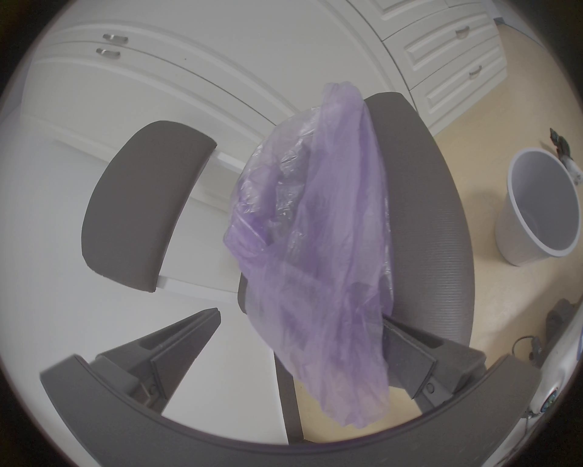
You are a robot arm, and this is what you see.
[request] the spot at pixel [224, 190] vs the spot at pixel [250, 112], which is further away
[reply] spot at pixel [224, 190]
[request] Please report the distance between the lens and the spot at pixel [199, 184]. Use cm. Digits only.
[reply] 51.5
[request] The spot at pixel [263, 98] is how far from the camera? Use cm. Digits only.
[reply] 33.2
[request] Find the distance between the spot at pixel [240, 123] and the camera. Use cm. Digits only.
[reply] 37.8
